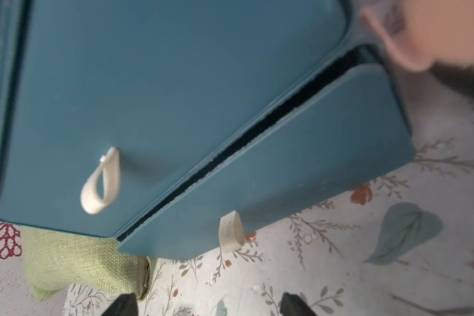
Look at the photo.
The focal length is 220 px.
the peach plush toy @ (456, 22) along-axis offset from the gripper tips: 0.2 in
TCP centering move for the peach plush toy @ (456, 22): 2.5 in right; 3.8 in up
